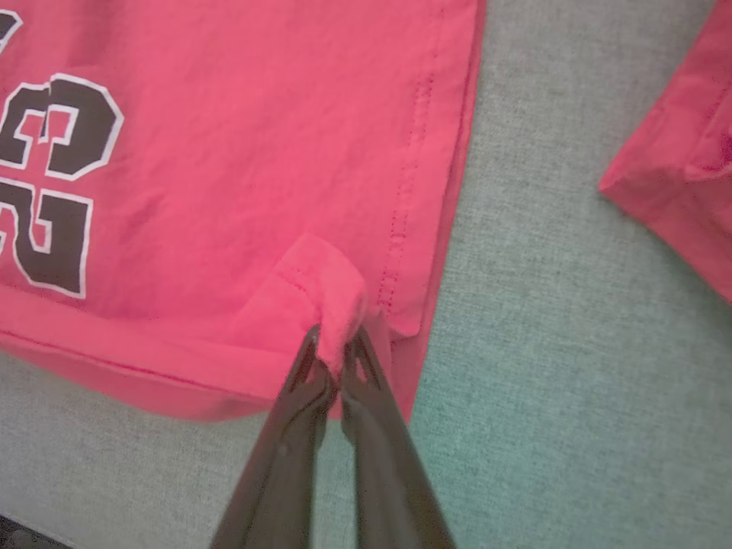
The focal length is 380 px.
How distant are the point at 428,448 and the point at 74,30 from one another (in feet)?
0.795

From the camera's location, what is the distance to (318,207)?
148mm

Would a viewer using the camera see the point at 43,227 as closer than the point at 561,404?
No

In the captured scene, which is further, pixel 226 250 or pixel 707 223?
pixel 226 250

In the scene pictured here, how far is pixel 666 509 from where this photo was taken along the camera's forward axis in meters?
0.130

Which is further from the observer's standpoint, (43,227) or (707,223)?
(43,227)

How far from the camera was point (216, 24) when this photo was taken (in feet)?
0.538

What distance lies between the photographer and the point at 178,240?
0.153m

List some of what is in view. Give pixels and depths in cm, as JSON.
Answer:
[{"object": "garment", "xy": [223, 137], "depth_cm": 15.6}]

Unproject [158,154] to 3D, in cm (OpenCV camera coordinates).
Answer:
(-8.9, -5.2, 15.8)

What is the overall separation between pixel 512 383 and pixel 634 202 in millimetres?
73

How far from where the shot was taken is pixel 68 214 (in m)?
0.155

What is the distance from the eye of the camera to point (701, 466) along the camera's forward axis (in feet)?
0.425

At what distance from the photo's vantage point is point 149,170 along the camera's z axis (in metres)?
0.157

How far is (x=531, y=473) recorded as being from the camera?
13.4cm

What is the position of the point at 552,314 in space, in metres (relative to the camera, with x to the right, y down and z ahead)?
(0.066, 0.014, 0.138)

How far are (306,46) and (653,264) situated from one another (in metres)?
0.154

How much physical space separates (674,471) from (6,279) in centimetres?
28.6
